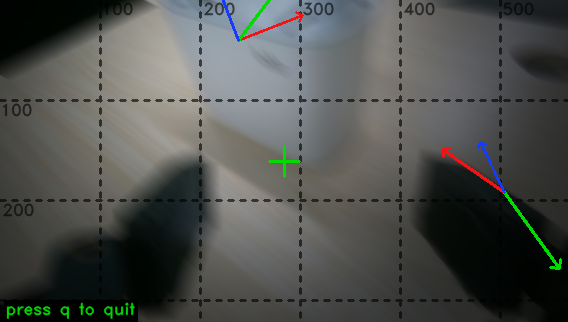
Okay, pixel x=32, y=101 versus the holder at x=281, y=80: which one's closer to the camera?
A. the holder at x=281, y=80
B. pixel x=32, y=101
A
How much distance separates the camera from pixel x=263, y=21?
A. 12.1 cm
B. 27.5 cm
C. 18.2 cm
B
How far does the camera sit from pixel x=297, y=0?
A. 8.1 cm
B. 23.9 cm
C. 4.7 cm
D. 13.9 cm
B
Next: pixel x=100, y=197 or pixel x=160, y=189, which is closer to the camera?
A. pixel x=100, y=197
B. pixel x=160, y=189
B
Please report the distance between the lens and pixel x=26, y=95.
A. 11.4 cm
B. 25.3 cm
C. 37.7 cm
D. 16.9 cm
C
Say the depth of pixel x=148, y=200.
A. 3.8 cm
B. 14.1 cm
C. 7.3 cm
C
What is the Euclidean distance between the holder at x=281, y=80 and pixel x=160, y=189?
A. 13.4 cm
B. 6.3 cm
A
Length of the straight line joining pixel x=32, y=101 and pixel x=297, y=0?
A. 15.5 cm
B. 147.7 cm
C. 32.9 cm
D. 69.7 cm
C
